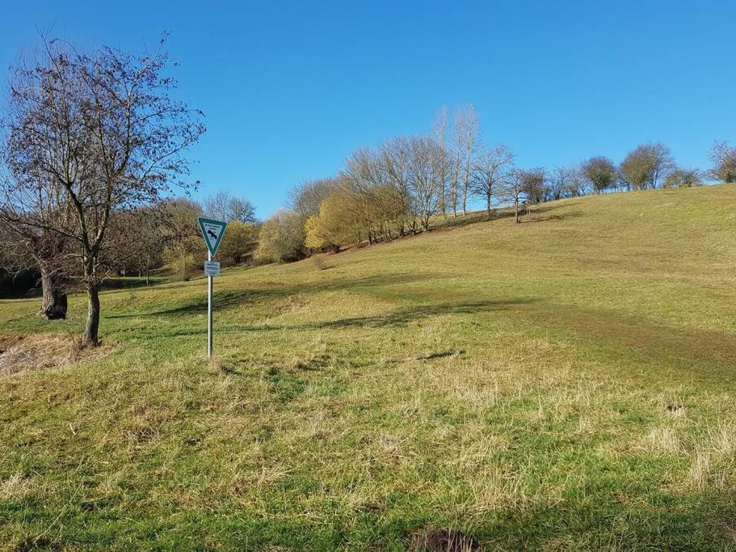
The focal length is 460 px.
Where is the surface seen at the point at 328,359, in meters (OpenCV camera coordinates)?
(-0.93, 1.93, 10.63)

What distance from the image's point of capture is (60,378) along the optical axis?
841cm

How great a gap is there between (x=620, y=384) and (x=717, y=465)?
4173 mm

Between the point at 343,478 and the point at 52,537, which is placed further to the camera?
the point at 343,478

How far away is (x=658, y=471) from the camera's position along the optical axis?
4.66 m

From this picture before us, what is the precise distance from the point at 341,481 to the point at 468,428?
7.45ft

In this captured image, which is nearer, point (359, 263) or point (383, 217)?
point (359, 263)

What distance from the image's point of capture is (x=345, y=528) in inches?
144

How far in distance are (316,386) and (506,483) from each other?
15.5 ft

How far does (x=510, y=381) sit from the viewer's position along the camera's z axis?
8.83 m

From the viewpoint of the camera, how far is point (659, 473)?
4.61 m

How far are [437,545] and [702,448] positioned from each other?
144 inches

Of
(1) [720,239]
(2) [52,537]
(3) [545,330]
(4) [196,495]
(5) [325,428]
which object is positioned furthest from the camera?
(1) [720,239]

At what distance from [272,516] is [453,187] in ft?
215

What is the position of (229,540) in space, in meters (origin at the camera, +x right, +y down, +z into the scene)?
(-1.05, 2.01, 3.45)

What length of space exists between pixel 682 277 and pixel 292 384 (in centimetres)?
2505

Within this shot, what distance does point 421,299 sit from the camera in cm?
2087

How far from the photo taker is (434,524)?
3.70m

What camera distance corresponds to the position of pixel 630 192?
73124 millimetres

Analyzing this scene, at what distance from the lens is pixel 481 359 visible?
10.8 meters

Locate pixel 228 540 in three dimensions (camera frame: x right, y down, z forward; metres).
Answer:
(-1.06, 2.01, 3.45)

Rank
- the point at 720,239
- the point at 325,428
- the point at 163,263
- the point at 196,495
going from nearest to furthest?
the point at 196,495 → the point at 325,428 → the point at 720,239 → the point at 163,263

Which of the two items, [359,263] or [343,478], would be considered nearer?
[343,478]
